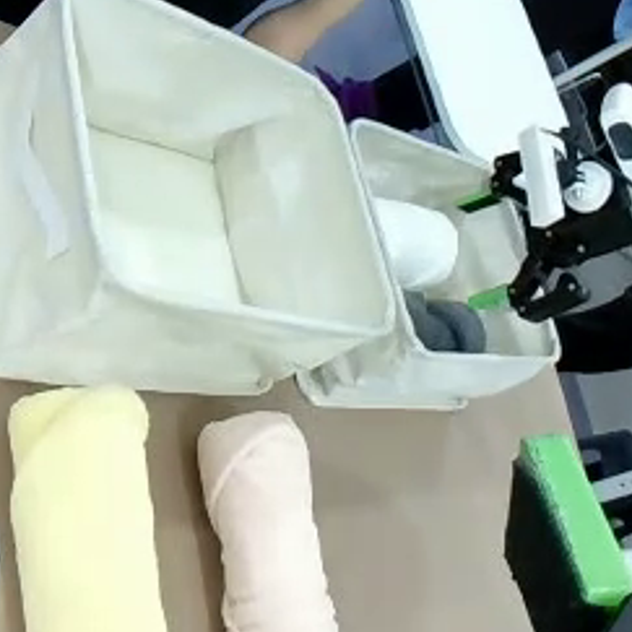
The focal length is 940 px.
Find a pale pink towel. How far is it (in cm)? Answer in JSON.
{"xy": [253, 456], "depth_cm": 60.3}
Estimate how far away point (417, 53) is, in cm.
135.4
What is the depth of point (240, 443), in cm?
60.9
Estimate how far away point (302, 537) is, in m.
0.590
